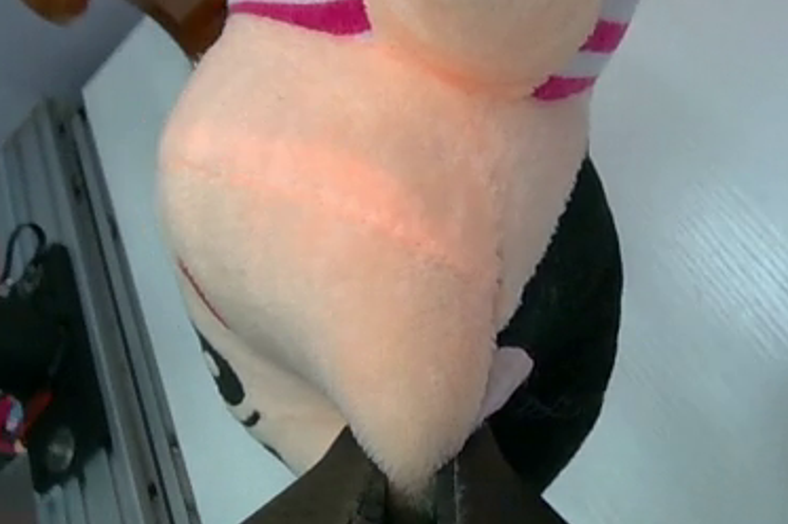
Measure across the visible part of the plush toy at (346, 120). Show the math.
Real size ≈ 6.7 cm
Opposite edges: (181, 101), (586, 148)
Apparent size = √((586 - 181)² + (148 - 101)²) = 408 px
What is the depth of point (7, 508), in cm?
57.2
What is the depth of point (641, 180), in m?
0.376
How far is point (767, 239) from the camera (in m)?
0.333
